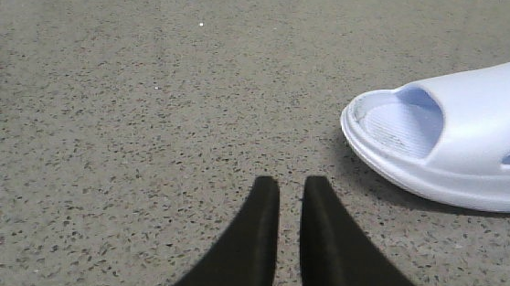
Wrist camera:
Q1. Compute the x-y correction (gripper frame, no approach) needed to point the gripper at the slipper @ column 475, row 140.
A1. right: 9.2 cm / down: 3.4 cm

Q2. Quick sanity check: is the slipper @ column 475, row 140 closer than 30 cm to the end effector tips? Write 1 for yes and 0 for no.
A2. 1

